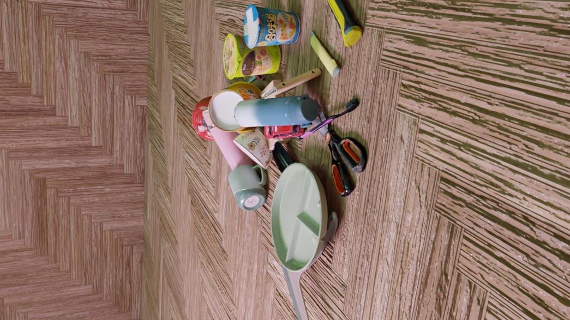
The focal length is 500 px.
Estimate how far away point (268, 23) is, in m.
1.096
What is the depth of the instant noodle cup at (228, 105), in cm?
129.8
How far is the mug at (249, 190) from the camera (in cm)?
135.4
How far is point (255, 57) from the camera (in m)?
1.190
